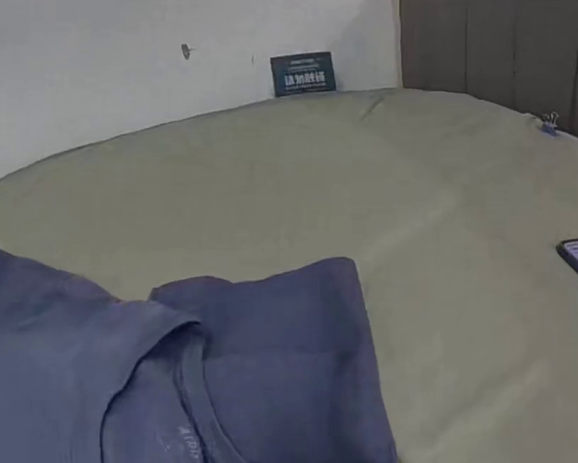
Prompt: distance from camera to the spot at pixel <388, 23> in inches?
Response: 43.8 in or so.

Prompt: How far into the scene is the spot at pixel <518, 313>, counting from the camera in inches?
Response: The spot at pixel <518, 313> sits about 10.2 in away.

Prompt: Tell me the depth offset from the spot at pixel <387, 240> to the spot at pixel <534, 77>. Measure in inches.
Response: That's about 10.5 in.

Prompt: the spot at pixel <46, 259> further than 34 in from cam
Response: no

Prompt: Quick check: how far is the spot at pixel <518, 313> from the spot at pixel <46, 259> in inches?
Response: ~18.2 in

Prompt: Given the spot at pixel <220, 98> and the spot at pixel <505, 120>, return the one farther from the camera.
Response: The more distant is the spot at pixel <220, 98>.

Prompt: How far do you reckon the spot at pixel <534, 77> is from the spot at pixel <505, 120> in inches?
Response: About 4.4 in.

